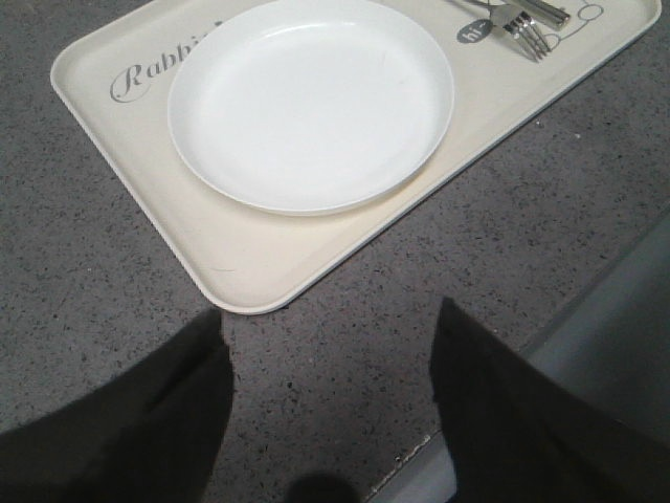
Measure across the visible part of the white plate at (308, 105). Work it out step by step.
Actual span ~ 18.1 cm
Edge pixels: (169, 107), (452, 107)
Span in pixels = 452 - 169 = 283 px
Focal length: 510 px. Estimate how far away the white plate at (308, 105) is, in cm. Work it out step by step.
Distance = focal length * actual span / span in pixels = 510 * 18.1 / 283 = 32.6 cm
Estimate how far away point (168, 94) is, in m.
0.36
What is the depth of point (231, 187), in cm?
31.4
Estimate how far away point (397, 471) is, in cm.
23.6
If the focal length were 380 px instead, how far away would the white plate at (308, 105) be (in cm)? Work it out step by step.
Distance = focal length * actual span / span in pixels = 380 * 18.1 / 283 = 24.3 cm
